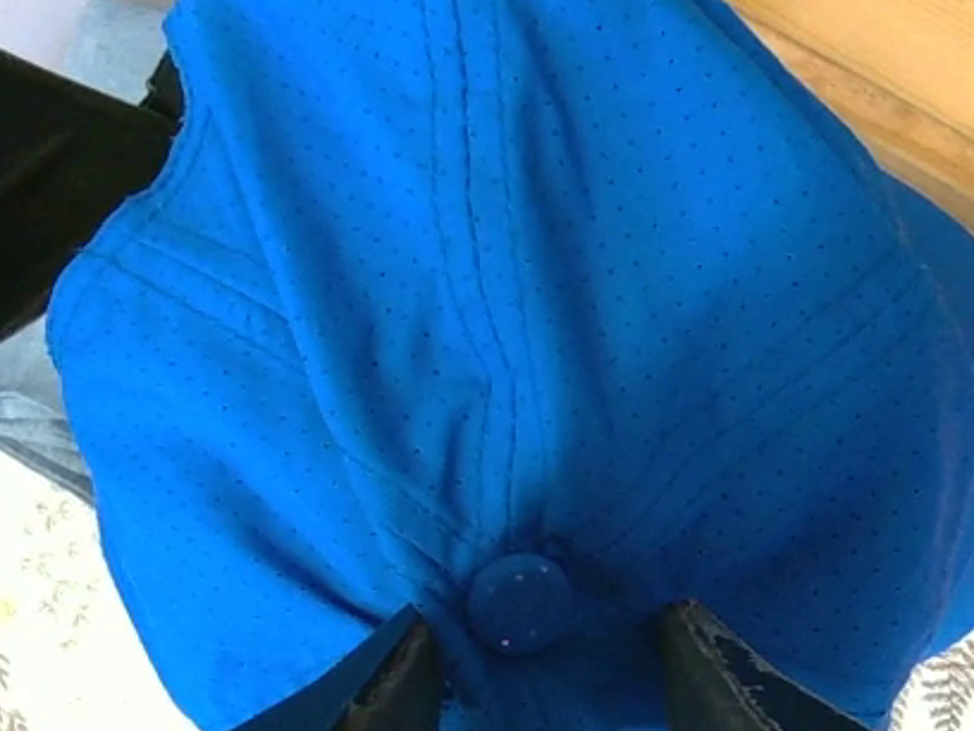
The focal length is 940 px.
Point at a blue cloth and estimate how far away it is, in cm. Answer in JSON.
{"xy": [504, 263], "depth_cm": 14.5}
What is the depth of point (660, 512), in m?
0.147
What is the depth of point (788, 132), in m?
0.148
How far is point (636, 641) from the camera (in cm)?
14.8
